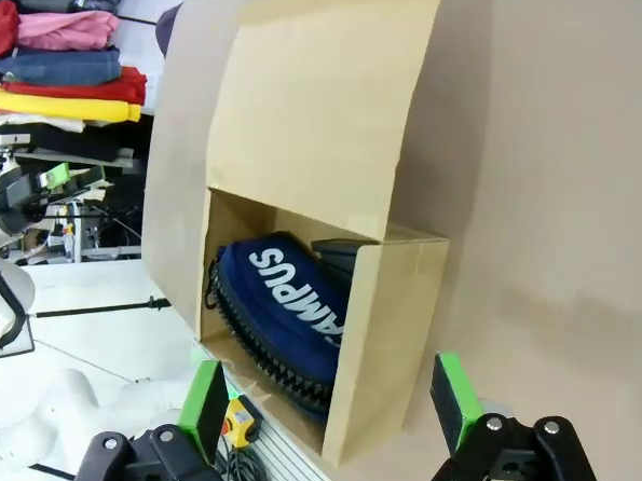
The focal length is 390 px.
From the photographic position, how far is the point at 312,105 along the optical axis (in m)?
0.280

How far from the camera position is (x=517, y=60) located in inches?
9.32

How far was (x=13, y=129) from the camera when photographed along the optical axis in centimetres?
126.6

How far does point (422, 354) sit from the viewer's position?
0.309 metres

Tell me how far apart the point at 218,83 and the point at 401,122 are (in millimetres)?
422

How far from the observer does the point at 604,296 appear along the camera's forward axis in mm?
202

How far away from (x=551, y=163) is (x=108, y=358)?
1.191 metres

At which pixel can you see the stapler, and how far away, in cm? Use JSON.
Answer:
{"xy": [338, 251], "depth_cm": 34.8}

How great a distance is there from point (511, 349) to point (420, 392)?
96mm

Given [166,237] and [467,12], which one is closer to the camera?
[467,12]

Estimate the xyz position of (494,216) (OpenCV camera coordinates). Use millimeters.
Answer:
(125, -18, 261)

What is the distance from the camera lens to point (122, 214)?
295.1 cm

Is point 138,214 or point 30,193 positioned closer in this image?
point 30,193

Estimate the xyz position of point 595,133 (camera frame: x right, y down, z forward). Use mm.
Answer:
(177, -71, 202)

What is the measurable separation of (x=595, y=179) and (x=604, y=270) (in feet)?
0.191

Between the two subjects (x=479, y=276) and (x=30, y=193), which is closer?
(x=479, y=276)

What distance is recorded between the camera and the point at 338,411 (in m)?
0.263

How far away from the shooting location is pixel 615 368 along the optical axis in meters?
0.193
